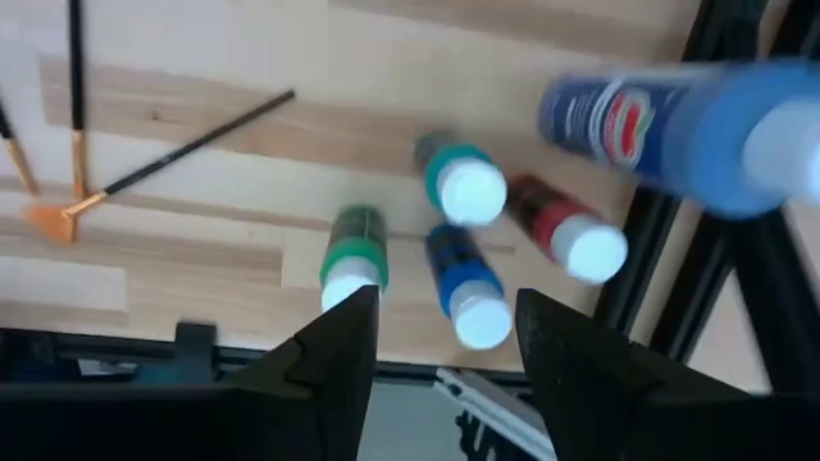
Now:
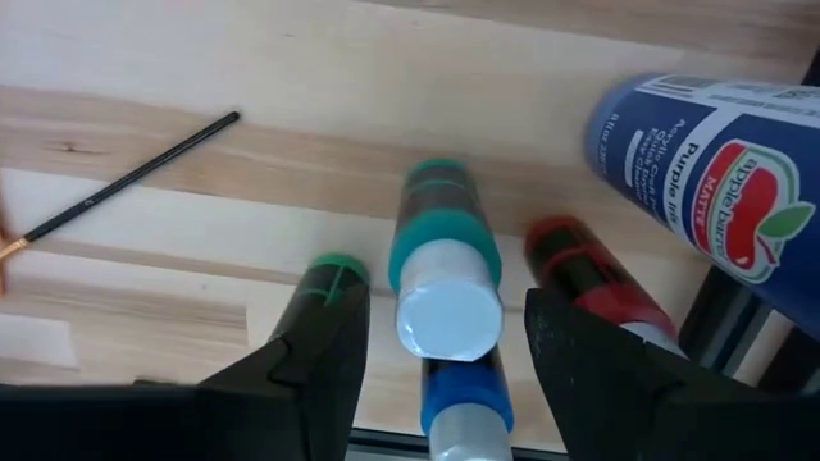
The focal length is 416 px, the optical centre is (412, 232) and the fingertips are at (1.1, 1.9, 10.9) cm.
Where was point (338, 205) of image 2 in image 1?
[366, 165]
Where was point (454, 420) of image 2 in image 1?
[465, 290]
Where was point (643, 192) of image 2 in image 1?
[577, 138]
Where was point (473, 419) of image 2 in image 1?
[479, 288]
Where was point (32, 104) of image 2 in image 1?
[129, 82]
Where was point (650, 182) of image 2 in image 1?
[581, 130]
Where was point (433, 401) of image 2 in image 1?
[447, 284]
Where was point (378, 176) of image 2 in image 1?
[397, 142]
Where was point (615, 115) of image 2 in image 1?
[558, 95]
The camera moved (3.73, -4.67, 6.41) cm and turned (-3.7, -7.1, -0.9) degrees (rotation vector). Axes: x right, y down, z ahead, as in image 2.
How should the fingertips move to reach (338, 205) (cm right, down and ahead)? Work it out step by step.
Match in image 1: (366, 165)
Lens distortion: small
Without the rotation = (366, 165) rotated by (3.7, 7.1, 0.9) degrees = (419, 137)
Shift in x = 419 - 338 = 81 px
Pixels from centre = 419 - 412 = 7 px
Depth = (focal length × move right - pixels from centre × move ahead) / shift = (416 × 3.73 - 7 × 6.41) / 81 = (1551.68 - 44.87) / 81 = 1506.81 / 81 = 18.6 cm
Right of the camera = (x - centre x) × depth / focal length = (338 - 412) × 18.6 / 416 = -3.3 cm
Down from the camera = (y - centre y) × depth / focal length = (205 - 232) × 18.6 / 416 = -1.2 cm
From the fingertips = (right, down, depth) - fingertips = (-3.3, -1.2, 18.6) - (1.1, 1.9, 10.9) = (-4.4, -3.1, 7.7) cm
Between the fingers? no
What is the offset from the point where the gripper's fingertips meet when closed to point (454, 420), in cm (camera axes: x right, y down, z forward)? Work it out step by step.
Match in image 1: (465, 290)
Lens distortion: small
Without the rotation = (465, 290) rotated by (3.7, 7.1, 0.9) degrees = (517, 265)
Shift in y = 265 - 420 = -155 px
Pixels from centre = 265 - 232 = 33 px
Depth = (focal length × move down - pixels from centre × move ahead) / shift = (416 × (-4.67) - 33 × 6.41) / (-155) = (-1942.72 - 211.53) / (-155) = -2154.25 / (-155) = 13.9 cm
Right of the camera = (x - centre x) × depth / focal length = (454 - 412) × 13.9 / 416 = 1.4 cm
Down from the camera = (y - centre y) × depth / focal length = (420 - 232) × 13.9 / 416 = 6.3 cm
From the fingertips = (right, down, depth) - fingertips = (1.4, 6.3, 13.9) - (1.1, 1.9, 10.9) = (0.3, 4.4, 3.0) cm
Between the fingers? no
